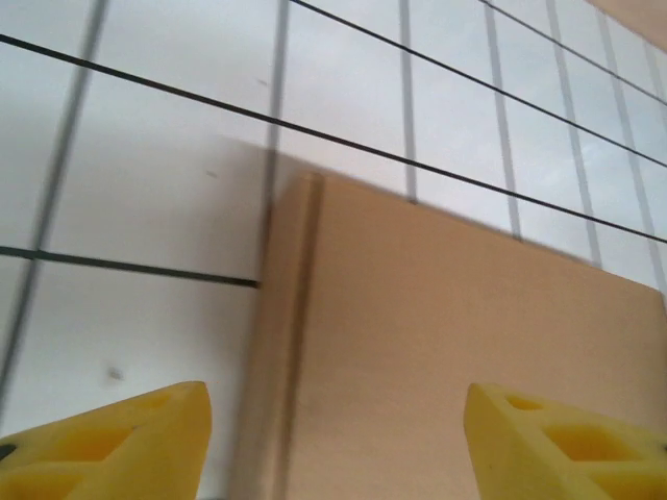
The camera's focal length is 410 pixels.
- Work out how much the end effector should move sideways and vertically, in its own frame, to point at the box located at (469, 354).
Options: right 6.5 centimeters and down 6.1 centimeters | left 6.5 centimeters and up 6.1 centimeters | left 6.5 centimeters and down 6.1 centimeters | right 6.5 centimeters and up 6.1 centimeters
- right 6.5 centimeters and down 6.1 centimeters
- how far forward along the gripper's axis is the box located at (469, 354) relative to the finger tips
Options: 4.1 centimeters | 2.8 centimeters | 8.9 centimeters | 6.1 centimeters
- 8.9 centimeters
